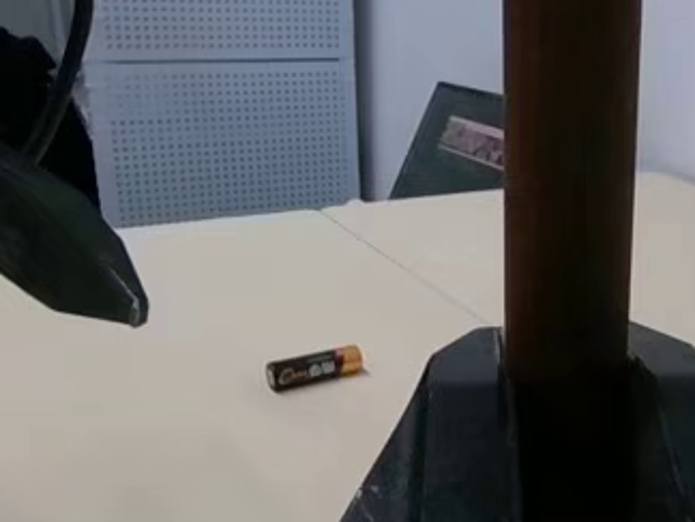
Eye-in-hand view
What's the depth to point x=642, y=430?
7.3 cm
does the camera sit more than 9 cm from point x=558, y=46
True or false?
false
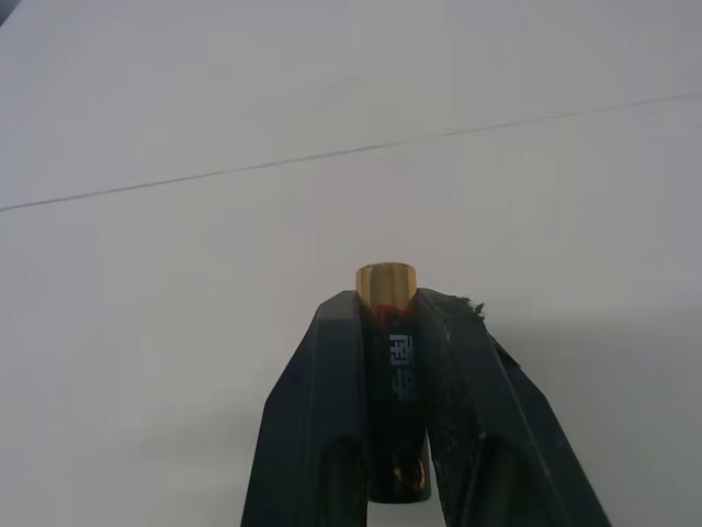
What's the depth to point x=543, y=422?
6.1 cm
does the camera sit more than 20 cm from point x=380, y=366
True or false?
false
